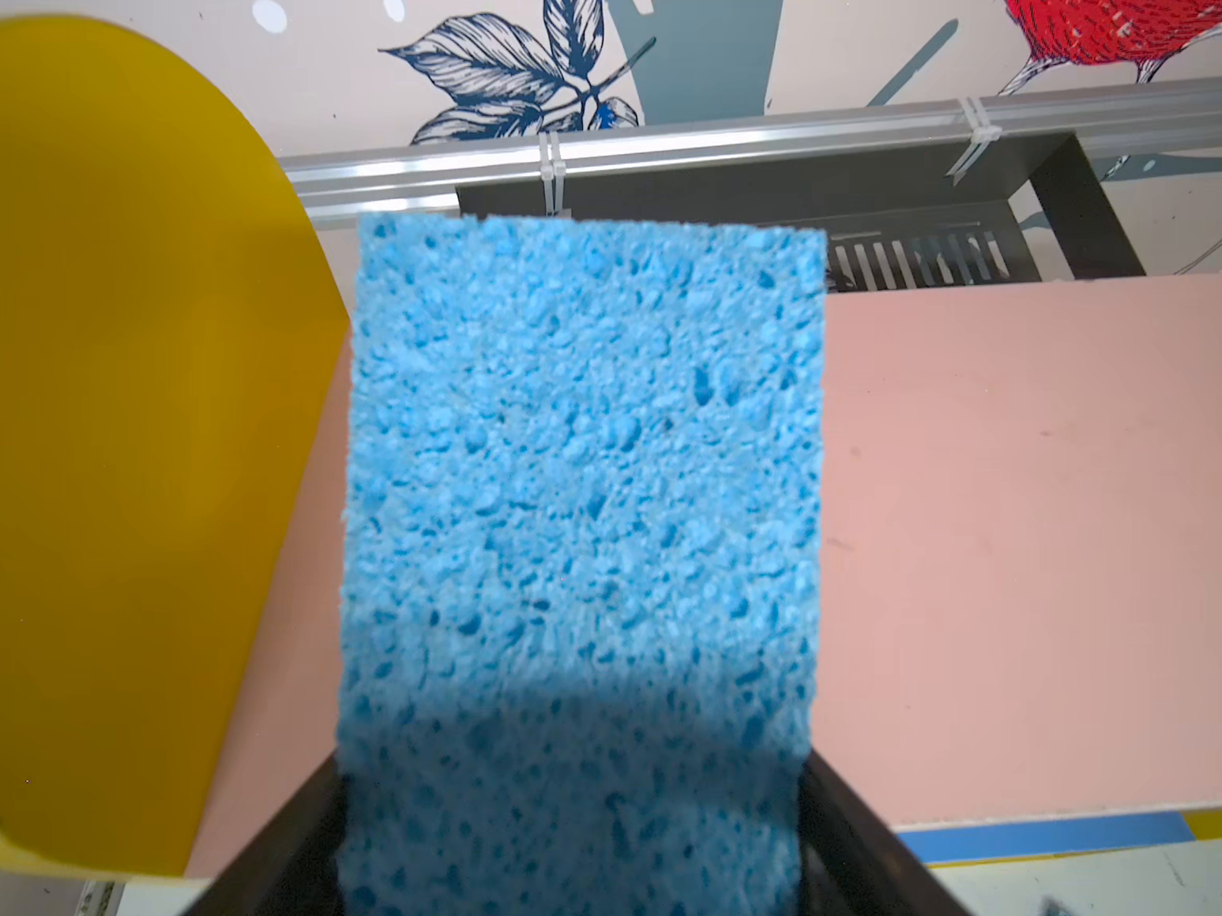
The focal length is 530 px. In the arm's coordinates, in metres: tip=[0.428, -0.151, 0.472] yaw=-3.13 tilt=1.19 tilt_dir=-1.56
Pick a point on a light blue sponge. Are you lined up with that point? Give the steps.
Light blue sponge: pixel (589, 397)
Where the gripper would land if lowered straight down: (568, 756)
Offset right in the picture ≈ 0.004 m
Offset up in the picture ≈ 0.033 m
Picture right, in the arm's axes = (cos(yaw), sin(yaw)) = (cos(-3.13), sin(-3.13)) = (-1.000, -0.012)
Picture up, in the arm's axes = (-sin(yaw), cos(yaw)) = (0.012, -1.000)
Move = offset right × picture right + offset up × picture up = 0.004 × (-1.000, -0.012) + 0.033 × (0.012, -1.000) = (-0.004, -0.033) m
New position = tip + move = (0.428, -0.151) + (-0.004, -0.033) = (0.424, -0.184) m
Length of the move = √((-0.004)² + (-0.033)²) = 0.033 m
Lined up (within 0.02 m)? 0.033 ≥ 0.02, so no
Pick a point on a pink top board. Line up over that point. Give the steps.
Pink top board: pixel (1073, 644)
Where the gripper would land if lowered straight down: (568, 756)
Offset right in the picture ≈ 0.146 m
Offset up in the picture ≈ 0.038 m
Picture right, in the arm's axes = (cos(yaw), sin(yaw)) = (cos(-3.13), sin(-3.13)) = (-1.000, -0.012)
Picture up, in the arm's axes = (-sin(yaw), cos(yaw)) = (0.012, -1.000)
Move = offset right × picture right + offset up × picture up = 0.146 × (-1.000, -0.012) + 0.038 × (0.012, -1.000) = (-0.146, -0.040) m
New position = tip + move = (0.428, -0.151) + (-0.146, -0.040) = (0.282, -0.191) m
Length of the move = √((-0.146)² + (-0.040)²) = 0.151 m
Lined up to begin with (within 0.02 m)? 0.151 ≥ 0.02, so no
